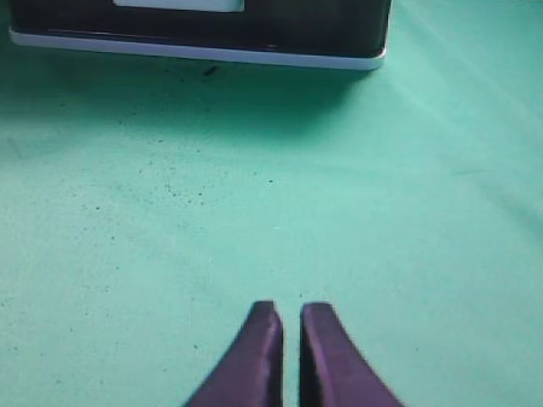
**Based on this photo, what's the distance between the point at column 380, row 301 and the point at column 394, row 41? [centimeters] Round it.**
31 cm

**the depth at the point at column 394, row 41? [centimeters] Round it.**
53 cm

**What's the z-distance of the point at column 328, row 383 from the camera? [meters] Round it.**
0.09 m

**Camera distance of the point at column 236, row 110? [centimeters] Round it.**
44 cm

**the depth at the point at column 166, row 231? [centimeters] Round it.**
34 cm

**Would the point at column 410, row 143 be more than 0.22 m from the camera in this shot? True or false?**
true

